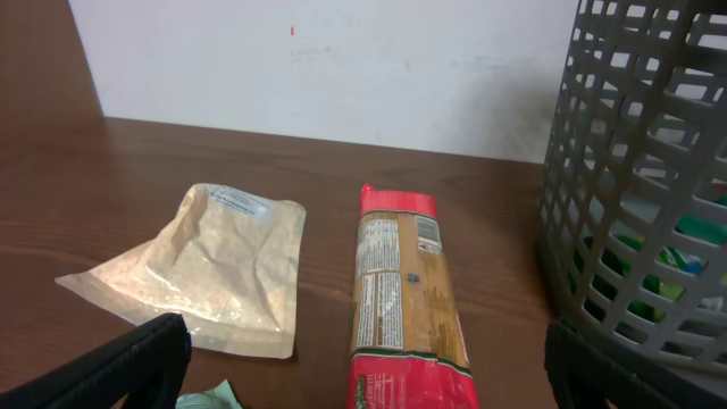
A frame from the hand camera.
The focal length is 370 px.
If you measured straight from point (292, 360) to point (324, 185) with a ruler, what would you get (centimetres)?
26.6

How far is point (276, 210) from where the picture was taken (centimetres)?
40.8

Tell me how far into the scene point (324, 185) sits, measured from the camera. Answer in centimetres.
49.9

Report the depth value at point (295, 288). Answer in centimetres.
33.4

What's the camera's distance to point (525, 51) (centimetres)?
52.1

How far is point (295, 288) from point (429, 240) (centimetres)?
13.6

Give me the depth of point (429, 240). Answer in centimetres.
36.4

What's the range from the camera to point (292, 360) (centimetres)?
27.4

